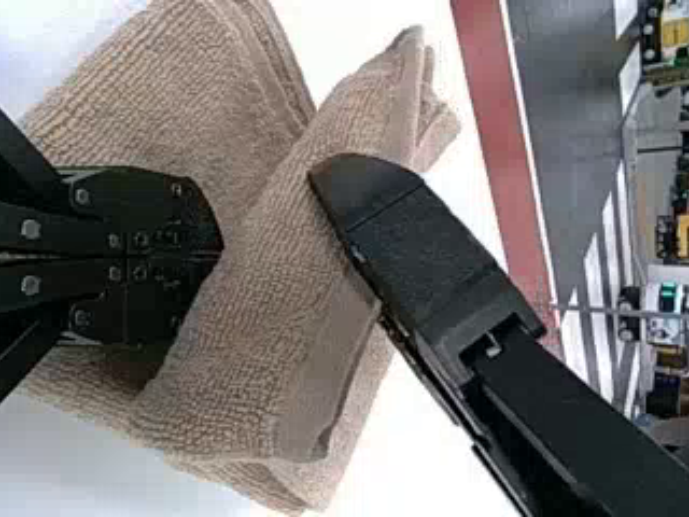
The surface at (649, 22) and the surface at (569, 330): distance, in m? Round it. 6.19
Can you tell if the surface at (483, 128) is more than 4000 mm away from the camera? no
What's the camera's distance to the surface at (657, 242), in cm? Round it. 799
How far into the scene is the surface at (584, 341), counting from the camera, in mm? 4207
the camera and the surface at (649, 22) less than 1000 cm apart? yes
